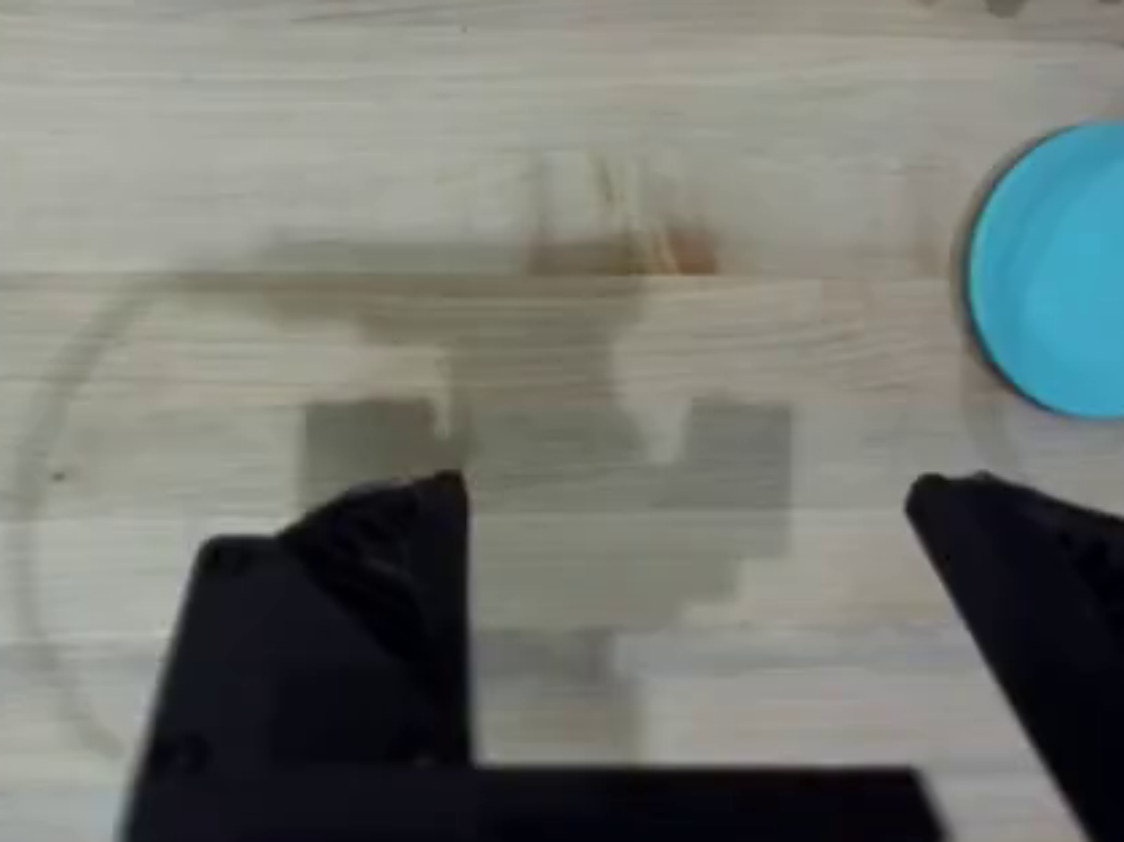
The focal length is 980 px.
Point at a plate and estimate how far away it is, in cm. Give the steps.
Position in the image: (1109, 272)
Edge pixels: (1102, 122), (1102, 416)
Apparent span = 416 - 122 = 294 px
True span ≈ 11.5 cm
Depth = focal length × true span / apparent span = 980 × 11.5 / 294 = 38.3 cm
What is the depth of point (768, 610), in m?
0.391
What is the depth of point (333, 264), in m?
0.367
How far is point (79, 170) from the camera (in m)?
0.357
